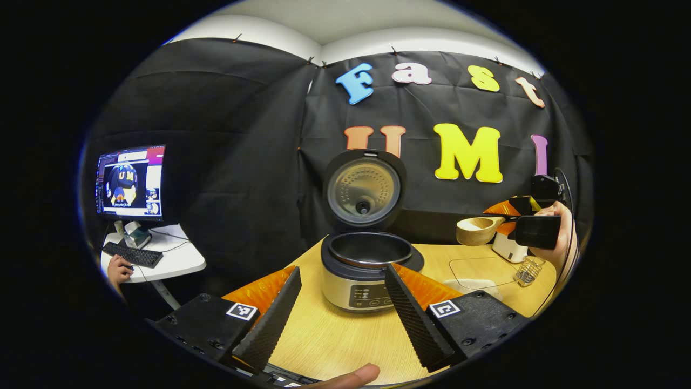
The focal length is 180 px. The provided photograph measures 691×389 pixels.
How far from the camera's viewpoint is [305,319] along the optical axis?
243 mm

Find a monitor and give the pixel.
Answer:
[129, 181]

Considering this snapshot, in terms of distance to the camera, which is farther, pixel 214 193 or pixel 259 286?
pixel 214 193

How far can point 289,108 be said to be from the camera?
2.792ft

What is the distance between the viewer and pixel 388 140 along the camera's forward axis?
2.493 feet

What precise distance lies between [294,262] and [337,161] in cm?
37.8

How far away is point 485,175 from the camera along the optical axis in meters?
0.532

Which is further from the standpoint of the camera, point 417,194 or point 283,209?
point 283,209

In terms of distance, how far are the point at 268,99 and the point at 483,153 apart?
111.6 centimetres

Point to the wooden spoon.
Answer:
(477, 230)

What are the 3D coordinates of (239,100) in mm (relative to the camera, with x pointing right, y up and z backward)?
(-530, 551, -614)

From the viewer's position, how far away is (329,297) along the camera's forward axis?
0.273 meters

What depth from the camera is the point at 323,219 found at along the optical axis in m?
0.904

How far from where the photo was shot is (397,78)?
69.7cm

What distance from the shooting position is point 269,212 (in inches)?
32.35

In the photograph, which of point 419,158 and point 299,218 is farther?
point 299,218

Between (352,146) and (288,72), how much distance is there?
2.418 feet

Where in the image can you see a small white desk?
(164, 262)

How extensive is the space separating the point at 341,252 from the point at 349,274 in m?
0.112

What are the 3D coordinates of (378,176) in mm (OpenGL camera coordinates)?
(83, 53, -408)

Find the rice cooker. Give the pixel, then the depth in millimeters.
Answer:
(366, 275), 243 millimeters
